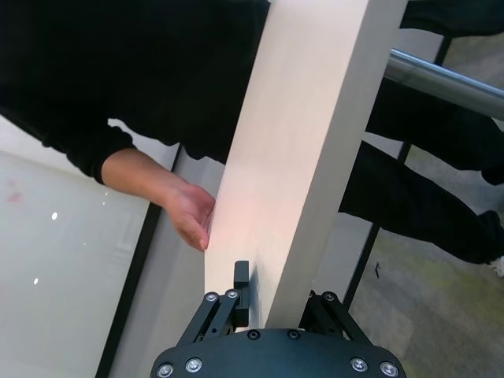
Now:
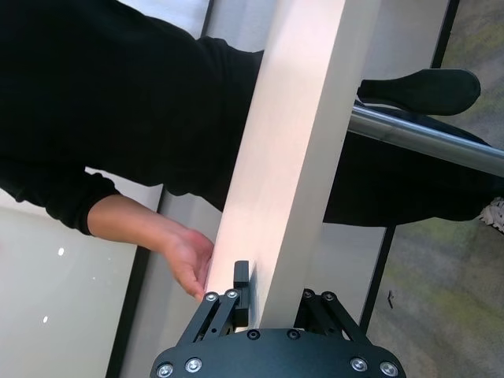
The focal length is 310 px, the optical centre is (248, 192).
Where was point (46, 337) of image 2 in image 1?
[59, 281]
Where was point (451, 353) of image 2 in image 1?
[427, 313]
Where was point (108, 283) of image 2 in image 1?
[119, 236]
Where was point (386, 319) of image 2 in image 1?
[372, 287]
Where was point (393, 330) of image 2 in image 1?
[377, 296]
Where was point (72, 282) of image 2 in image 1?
[86, 232]
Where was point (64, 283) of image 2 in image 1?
[78, 232]
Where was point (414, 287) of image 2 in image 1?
[400, 259]
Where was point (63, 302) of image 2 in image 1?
[76, 250]
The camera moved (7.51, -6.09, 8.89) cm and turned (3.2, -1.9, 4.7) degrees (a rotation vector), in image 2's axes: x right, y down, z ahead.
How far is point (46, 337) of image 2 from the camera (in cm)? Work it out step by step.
In image 1: (59, 281)
Lens distortion: small
Without the rotation = (59, 281) rotated by (-3.2, 1.9, -4.7) degrees = (78, 313)
Shift in x = 78 - 46 = 32 px
Pixels from centre = 78 - 248 = -170 px
Depth = (focal length · move right - pixels from centre · move ahead) / shift = (310 · 7.51 - (-170) · 8.89) / 32 = (2328.1 - (-1511.3)) / 32 = 3839.4 / 32 = 120.0 cm
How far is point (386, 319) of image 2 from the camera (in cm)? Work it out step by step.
In image 1: (372, 287)
Lens distortion: small
Without the rotation = (372, 287) rotated by (-3.2, 1.9, -4.7) degrees = (395, 296)
Shift in y = 296 - 319 = -23 px
Pixels from centre = 296 - 192 = 104 px
Depth = (focal length · move down - pixels from centre · move ahead) / shift = (310 · (-6.09) - 104 · 8.89) / (-23) = (-1887.9 - 924.56) / (-23) = -2812.46 / (-23) = 122.3 cm
